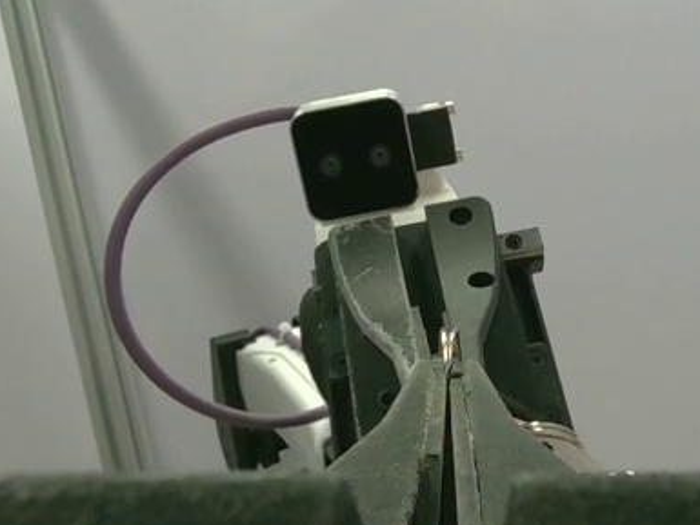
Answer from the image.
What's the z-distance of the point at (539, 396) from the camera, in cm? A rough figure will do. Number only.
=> 23
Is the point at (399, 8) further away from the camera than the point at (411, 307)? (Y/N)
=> Y.
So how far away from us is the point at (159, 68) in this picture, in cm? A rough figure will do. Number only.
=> 82
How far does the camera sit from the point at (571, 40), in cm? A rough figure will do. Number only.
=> 77
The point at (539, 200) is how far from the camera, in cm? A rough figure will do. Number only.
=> 77
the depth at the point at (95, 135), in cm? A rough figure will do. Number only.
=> 83
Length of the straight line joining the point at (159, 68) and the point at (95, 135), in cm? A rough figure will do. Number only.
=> 9
